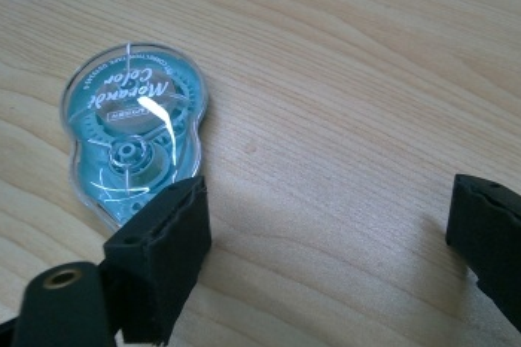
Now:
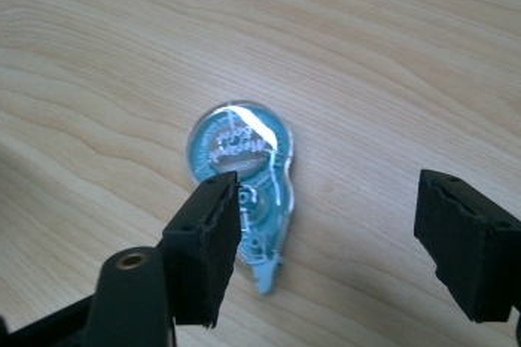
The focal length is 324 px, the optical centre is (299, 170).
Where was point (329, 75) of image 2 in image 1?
[262, 30]
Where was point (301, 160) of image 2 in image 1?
[219, 117]
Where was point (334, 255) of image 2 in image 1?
[250, 229]
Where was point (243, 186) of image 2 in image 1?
[131, 138]
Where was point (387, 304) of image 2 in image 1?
[317, 291]
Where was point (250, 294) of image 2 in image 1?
hidden
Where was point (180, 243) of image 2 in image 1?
on the gripper
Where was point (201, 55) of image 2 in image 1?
[113, 7]
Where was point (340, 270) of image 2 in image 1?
[256, 248]
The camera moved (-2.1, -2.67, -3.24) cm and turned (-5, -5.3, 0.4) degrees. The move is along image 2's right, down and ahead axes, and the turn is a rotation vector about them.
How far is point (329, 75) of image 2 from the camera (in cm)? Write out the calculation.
In image 1: (262, 30)
Lens distortion: small
With the camera's turn undone = (262, 30) rotated by (5, 5.3, -0.4) degrees = (290, -4)
Shift in y = -4 - 75 = -79 px
Pixels from centre = -4 - 170 = -174 px
Depth = (focal length × move down - pixels from centre × move ahead) / shift = (324 × (-2.67) - (-174) × (-3.24)) / (-79) = (-865.08 - 563.76) / (-79) = -1428.84 / (-79) = 18.1 cm
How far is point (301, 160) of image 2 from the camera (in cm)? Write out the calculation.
In image 1: (219, 117)
Lens distortion: small
With the camera's turn undone = (219, 117) rotated by (5, 5.3, -0.4) degrees = (249, 89)
Shift in y = 89 - 160 = -71 px
Pixels from centre = 89 - 170 = -81 px
Depth = (focal length × move down - pixels from centre × move ahead) / shift = (324 × (-2.67) - (-81) × (-3.24)) / (-71) = (-865.08 - 262.44) / (-71) = -1127.52 / (-71) = 15.9 cm
